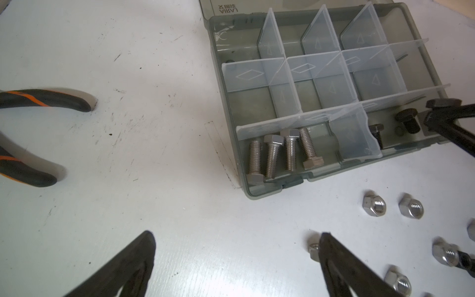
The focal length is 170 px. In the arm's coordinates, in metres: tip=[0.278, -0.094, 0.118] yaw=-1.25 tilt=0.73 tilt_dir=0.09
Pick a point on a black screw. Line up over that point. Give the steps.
Black screw: at (406, 115)
Spot straight below the gripper: (219, 215)
Error right in the image ≈ 0.266 m
Error up in the image ≈ 0.123 m
Image right, in the arm's axes = (cos(yaw), sin(yaw)) = (cos(-1.25), sin(-1.25)) = (0.315, -0.949)
Image up, in the arm's axes = (-sin(yaw), cos(yaw)) = (0.949, 0.315)
Move = error right × image right + error up × image up = 0.266 × (0.315, -0.949) + 0.123 × (0.949, 0.315) = (0.201, -0.214) m
Goal = tip + move = (0.278, -0.094) + (0.201, -0.214) = (0.479, -0.308) m
Distance to move = √(0.201² + (-0.214)²) = 0.294 m
Lined up already (within 0.02 m)? 0.294 ≥ 0.02, so no
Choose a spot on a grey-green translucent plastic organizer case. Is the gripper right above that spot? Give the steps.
Grey-green translucent plastic organizer case: at (325, 70)
Spot straight below the gripper: (219, 215)
Error right in the image ≈ 0.135 m
Error up in the image ≈ 0.170 m
Image right, in the arm's axes = (cos(yaw), sin(yaw)) = (cos(-1.25), sin(-1.25)) = (0.315, -0.949)
Image up, in the arm's axes = (-sin(yaw), cos(yaw)) = (0.949, 0.315)
Move = error right × image right + error up × image up = 0.135 × (0.315, -0.949) + 0.170 × (0.949, 0.315) = (0.204, -0.075) m
Goal = tip + move = (0.278, -0.094) + (0.204, -0.075) = (0.482, -0.169) m
Distance to move = √(0.204² + (-0.075)²) = 0.217 m
Lined up (within 0.02 m)? 0.217 ≥ 0.02, so no
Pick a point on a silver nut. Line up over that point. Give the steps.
Silver nut: at (373, 202)
Spot straight below the gripper: (219, 215)
Error right in the image ≈ 0.200 m
Error up in the image ≈ 0.011 m
Image right, in the arm's axes = (cos(yaw), sin(yaw)) = (cos(-1.25), sin(-1.25)) = (0.315, -0.949)
Image up, in the arm's axes = (-sin(yaw), cos(yaw)) = (0.949, 0.315)
Move = error right × image right + error up × image up = 0.200 × (0.315, -0.949) + 0.011 × (0.949, 0.315) = (0.073, -0.186) m
Goal = tip + move = (0.278, -0.094) + (0.073, -0.186) = (0.351, -0.280) m
Distance to move = √(0.073² + (-0.186)²) = 0.200 m
Lined up already (within 0.02 m)? 0.200 ≥ 0.02, so no
